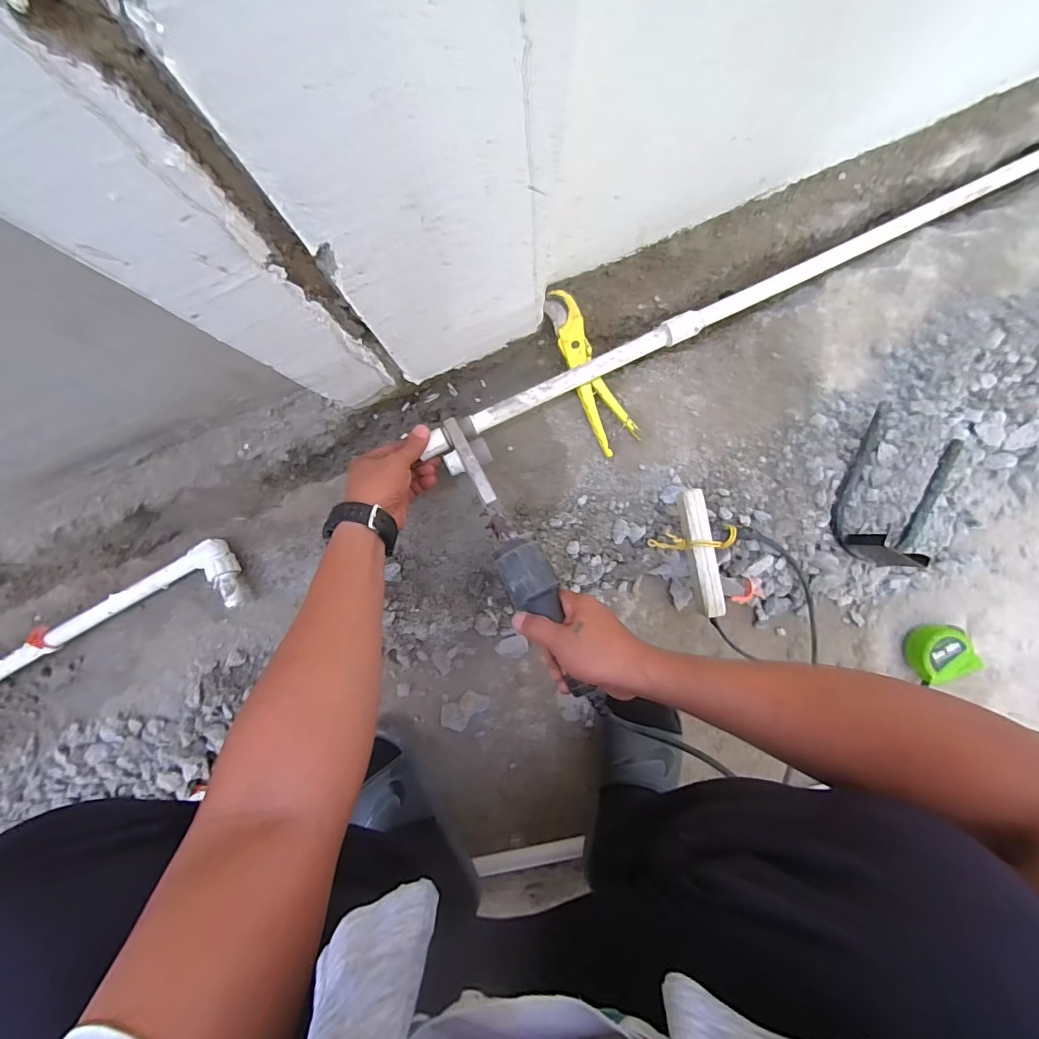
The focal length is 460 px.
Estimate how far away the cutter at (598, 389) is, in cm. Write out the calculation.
Edges: (563, 289), (635, 437)
Actual size across the view ≈ 19.9 cm
Apparent size = √((635 − 563)² + (437 − 289)²) = 165 px
Distance = focal length × actual size ÷ apparent size = 460 × 19.9 ÷ 165 = 55.5 cm
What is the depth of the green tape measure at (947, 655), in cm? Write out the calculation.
Edges: (902, 656), (980, 657)
Actual size across the view ≈ 9.4 cm
Apparent size = √((980 − 902)² + (657 − 656)²) = 78 px
Distance = focal length × actual size ÷ apparent size = 460 × 9.4 ÷ 78 = 55.4 cm
